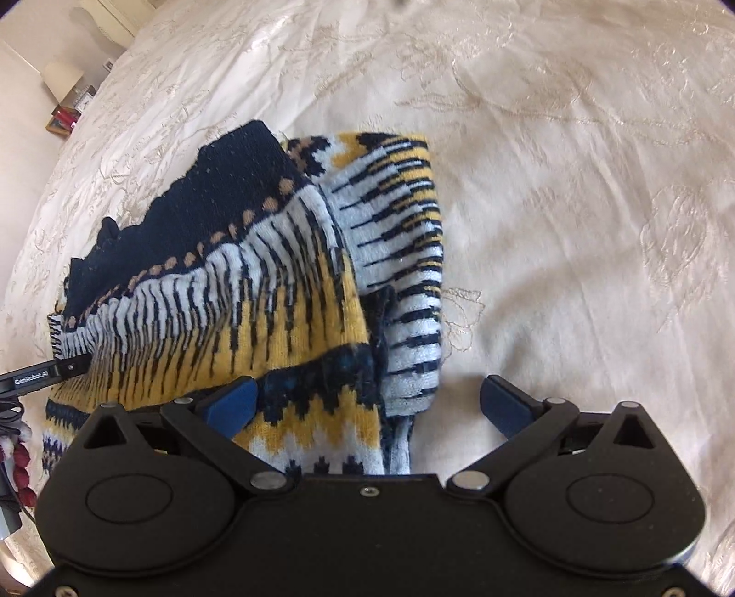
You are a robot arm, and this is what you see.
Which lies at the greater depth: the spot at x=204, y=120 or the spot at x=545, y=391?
the spot at x=204, y=120
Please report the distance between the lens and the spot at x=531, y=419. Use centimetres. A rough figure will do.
9 cm
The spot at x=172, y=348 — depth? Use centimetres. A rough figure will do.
18 cm
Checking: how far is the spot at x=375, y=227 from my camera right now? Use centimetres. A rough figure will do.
16 cm
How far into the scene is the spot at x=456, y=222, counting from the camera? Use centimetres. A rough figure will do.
15 cm
